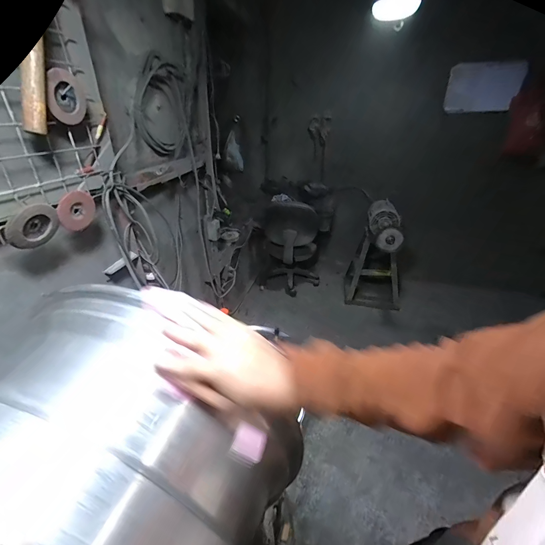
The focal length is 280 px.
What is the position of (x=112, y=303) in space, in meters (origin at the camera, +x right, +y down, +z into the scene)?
(-0.188, 0.037, 0.332)

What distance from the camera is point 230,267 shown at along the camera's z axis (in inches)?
61.98

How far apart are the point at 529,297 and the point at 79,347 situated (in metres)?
2.130

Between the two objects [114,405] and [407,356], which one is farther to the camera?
[407,356]

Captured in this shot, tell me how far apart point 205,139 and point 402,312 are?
1526 mm

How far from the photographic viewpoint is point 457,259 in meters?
1.618

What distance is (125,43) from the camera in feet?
2.630

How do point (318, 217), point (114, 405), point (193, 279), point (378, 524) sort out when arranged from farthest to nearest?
point (318, 217) > point (193, 279) > point (378, 524) > point (114, 405)

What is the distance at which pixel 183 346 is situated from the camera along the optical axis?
300 mm

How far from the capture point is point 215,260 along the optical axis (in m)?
1.461

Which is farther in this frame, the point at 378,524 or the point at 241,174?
the point at 241,174

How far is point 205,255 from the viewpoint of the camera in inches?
54.06

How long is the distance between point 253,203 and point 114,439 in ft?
5.780

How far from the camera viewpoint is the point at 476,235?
1.475 m

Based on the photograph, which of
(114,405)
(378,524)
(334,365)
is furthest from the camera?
(378,524)

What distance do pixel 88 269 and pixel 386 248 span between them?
4.640 feet

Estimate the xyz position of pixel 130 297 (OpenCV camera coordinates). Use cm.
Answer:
(-16.8, 3.0, 33.3)

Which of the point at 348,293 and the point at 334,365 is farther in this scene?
the point at 348,293

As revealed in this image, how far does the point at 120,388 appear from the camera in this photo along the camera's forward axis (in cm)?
26.9

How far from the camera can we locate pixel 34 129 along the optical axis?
499 mm

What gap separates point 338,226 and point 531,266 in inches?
41.01

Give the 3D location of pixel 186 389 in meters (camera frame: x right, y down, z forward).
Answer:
(-0.087, 0.119, 0.286)

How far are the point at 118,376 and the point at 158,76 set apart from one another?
101.8cm
